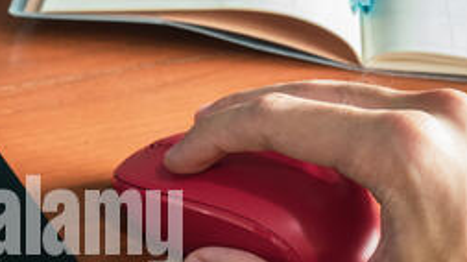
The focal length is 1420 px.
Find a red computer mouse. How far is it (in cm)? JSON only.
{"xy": [268, 211], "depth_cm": 45.3}
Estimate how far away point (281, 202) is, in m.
0.45
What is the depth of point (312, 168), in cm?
46.4
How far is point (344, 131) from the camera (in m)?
0.44
